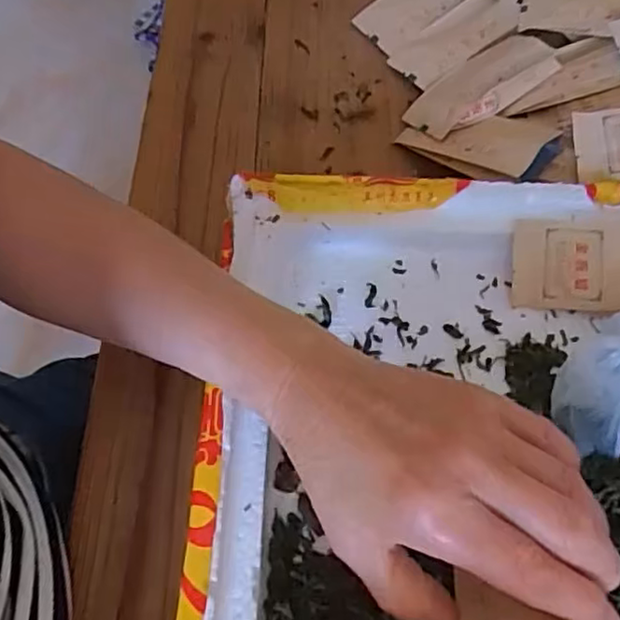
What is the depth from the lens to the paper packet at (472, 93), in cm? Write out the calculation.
Opposite edges: (415, 129), (549, 44)
Physical size across the view ≈ 11.4 cm
Size in the image = √((549 - 415)² + (129 - 44)²) = 159 px
Focal length ≈ 640 px
Distance from the camera = focal length × physical size / size in the image = 640 × 11.4 / 159 = 45.9 cm
